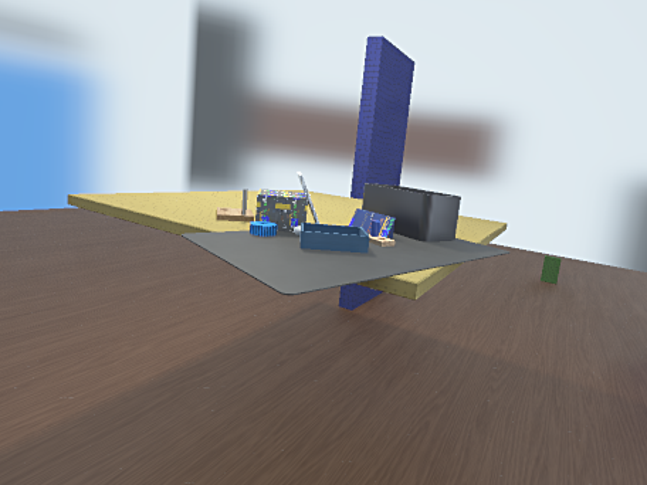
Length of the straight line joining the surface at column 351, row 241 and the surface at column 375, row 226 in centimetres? 12 cm
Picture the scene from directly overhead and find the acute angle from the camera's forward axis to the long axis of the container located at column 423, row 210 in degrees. 33 deg
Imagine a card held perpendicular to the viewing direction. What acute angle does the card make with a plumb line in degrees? 12 deg
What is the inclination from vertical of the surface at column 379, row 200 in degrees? 0 deg
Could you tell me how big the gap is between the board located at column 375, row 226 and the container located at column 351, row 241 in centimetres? 2 cm
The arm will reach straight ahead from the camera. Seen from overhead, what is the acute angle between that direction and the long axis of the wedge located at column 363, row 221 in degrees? 36 deg
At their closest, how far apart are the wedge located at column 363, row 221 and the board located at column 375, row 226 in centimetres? 3 cm
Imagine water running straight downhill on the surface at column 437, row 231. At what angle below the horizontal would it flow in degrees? 90 deg
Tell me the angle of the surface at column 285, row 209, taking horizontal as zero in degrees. 90 deg
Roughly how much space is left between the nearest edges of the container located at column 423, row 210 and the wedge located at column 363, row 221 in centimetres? 5 cm
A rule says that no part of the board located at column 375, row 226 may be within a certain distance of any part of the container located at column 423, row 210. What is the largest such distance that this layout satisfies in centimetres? 10 cm
